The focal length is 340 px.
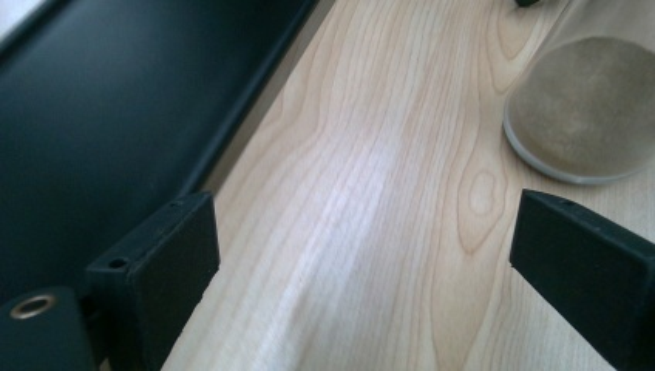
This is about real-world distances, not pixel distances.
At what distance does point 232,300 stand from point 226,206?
0.172 ft

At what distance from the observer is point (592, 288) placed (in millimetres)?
71

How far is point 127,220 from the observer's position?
0.184 metres

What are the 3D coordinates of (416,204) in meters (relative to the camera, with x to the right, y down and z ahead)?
(0.048, 0.010, 0.184)

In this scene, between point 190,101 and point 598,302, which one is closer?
point 598,302

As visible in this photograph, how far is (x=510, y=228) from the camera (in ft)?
0.567

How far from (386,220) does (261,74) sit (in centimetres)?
12.5

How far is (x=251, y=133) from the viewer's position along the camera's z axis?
0.703 ft

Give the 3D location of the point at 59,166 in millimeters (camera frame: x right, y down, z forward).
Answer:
(-164, -12, 203)

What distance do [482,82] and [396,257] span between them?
0.133 metres

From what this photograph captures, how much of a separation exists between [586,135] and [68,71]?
321 millimetres

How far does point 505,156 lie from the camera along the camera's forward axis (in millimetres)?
193

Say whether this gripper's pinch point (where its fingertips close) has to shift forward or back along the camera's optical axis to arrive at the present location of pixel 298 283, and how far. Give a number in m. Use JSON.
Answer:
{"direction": "forward", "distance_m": 0.055}

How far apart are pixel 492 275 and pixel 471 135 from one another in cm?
8.4

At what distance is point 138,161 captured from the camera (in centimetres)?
20.1

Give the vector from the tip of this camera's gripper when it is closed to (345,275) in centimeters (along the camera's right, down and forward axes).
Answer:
(-0.1, 3.8, 5.4)

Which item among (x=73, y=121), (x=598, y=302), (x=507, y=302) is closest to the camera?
(x=598, y=302)

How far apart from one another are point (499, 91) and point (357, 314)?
0.165m

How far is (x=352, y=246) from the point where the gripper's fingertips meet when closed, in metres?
0.066

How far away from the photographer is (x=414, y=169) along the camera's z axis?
195 mm

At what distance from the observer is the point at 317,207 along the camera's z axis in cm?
18.7

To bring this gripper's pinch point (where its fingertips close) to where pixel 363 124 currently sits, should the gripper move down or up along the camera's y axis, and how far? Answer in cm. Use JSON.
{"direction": "up", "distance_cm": 4.6}

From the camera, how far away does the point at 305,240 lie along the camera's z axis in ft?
0.587

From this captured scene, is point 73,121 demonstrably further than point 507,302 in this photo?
Yes

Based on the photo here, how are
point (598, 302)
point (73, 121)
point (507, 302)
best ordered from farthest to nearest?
point (73, 121) > point (507, 302) > point (598, 302)

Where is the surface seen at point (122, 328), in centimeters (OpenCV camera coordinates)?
(-3.7, 2.6, 6.1)
